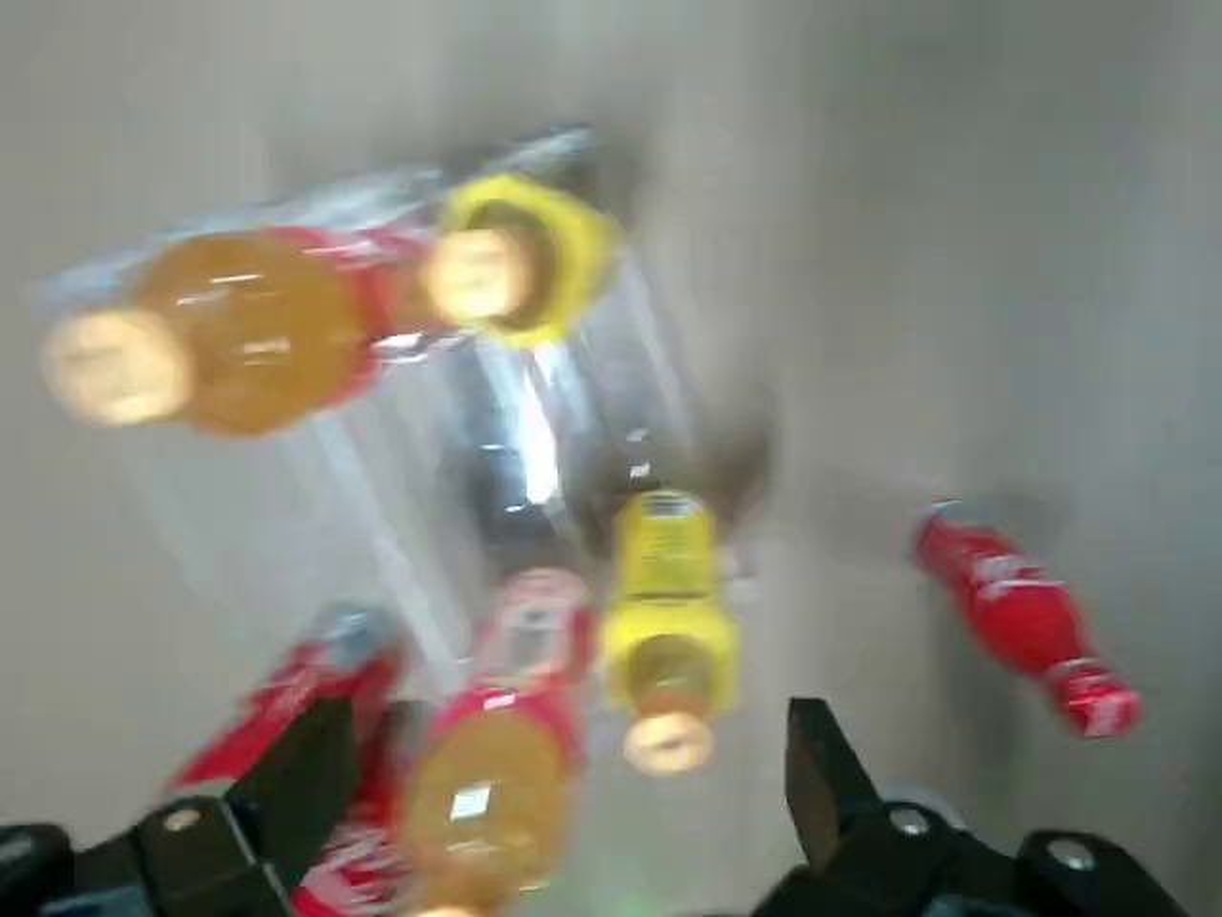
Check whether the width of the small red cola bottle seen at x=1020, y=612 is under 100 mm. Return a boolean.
true
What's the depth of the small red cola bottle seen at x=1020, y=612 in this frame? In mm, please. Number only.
370
